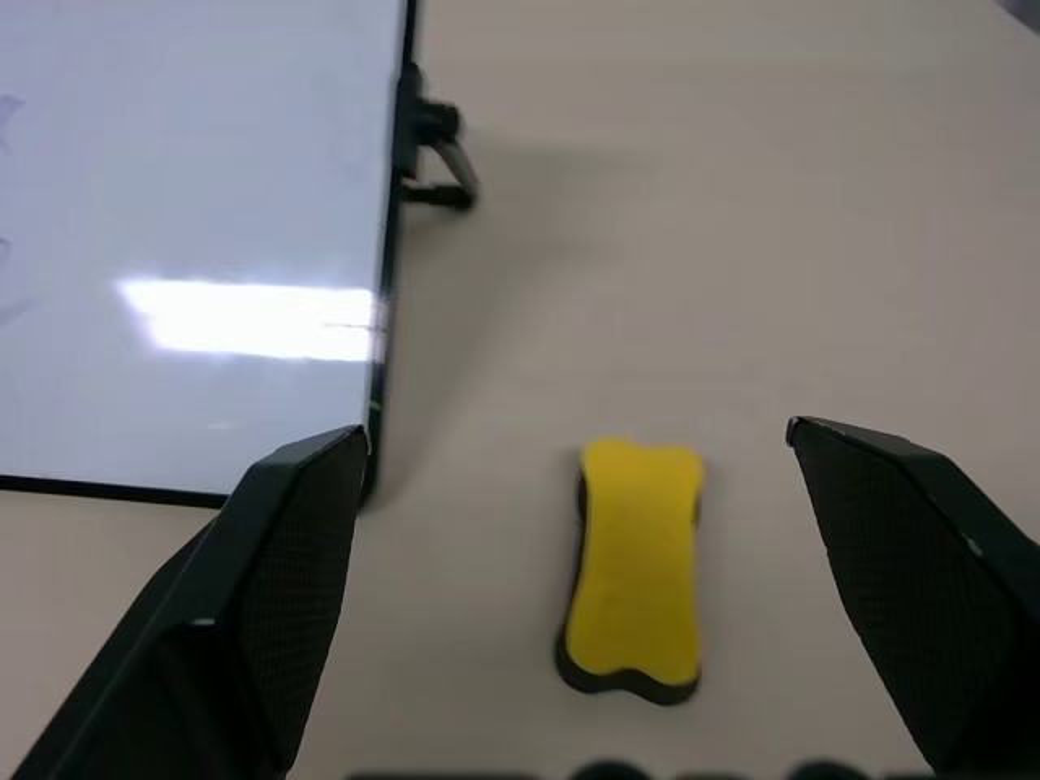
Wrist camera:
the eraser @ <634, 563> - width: 3.3 cm
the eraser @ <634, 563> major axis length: 7.2 cm
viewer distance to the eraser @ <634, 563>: 18.0 cm
